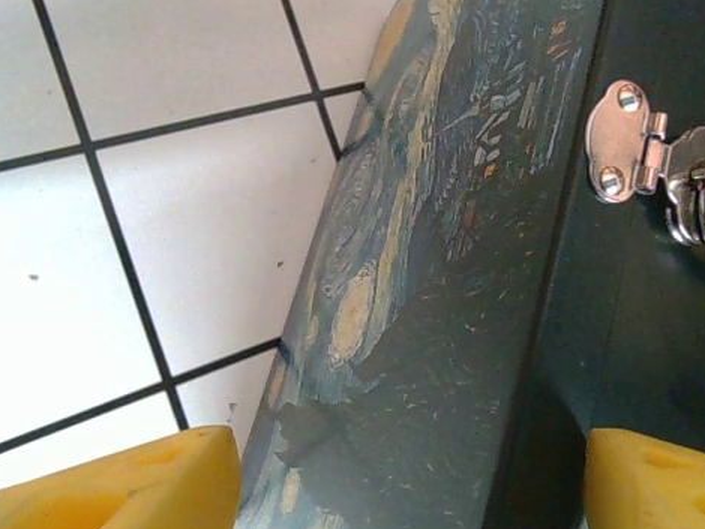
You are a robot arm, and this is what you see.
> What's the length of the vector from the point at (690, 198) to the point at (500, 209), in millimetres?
34 millimetres
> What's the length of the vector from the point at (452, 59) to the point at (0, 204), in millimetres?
177 millimetres
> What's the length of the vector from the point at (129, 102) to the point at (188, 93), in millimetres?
24 millimetres
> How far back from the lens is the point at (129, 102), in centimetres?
24.9 centimetres
